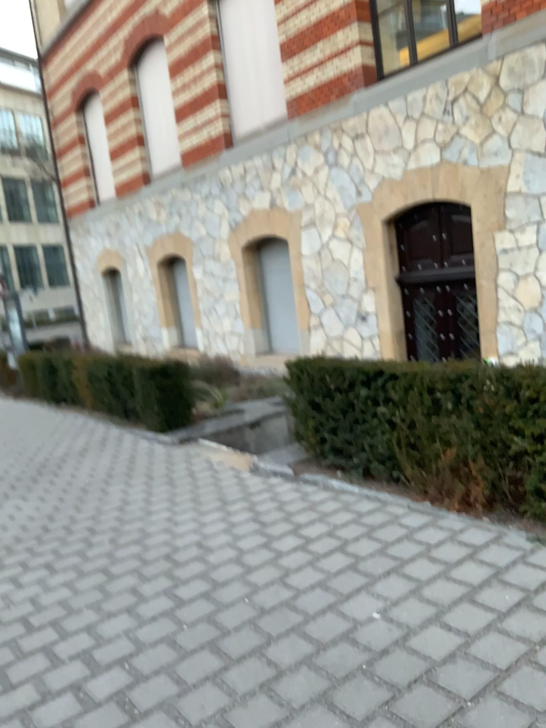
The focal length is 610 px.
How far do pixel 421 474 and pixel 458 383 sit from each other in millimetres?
656

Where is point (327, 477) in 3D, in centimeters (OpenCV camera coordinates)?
(40, 87, 438)

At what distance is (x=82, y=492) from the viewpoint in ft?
14.9

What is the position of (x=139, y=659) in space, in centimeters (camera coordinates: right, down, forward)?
(-54, 124, 249)

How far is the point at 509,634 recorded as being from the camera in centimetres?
225

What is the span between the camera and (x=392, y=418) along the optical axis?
3902 millimetres

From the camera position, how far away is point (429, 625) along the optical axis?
7.75 feet

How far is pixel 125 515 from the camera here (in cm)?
406

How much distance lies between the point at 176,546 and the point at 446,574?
156 centimetres

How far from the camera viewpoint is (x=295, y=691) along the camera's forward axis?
2.05 metres

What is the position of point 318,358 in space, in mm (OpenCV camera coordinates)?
(344, 17, 4484)

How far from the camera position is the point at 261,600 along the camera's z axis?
2760 millimetres

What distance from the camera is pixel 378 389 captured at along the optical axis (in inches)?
155

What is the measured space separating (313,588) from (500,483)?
1228 mm

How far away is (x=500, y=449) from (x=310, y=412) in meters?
1.61

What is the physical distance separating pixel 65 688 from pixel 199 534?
51.7 inches

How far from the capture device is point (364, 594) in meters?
2.64
